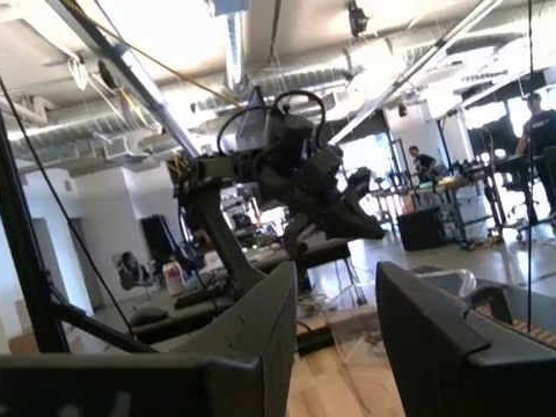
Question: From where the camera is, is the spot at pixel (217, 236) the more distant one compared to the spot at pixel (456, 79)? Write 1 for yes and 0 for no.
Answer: 0

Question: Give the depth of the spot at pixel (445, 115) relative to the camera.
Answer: Around 5.11 m

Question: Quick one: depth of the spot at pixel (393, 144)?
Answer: Around 5.16 m

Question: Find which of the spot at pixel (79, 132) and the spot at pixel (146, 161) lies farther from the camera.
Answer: The spot at pixel (146, 161)

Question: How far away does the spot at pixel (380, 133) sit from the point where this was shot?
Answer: Around 5.22 m

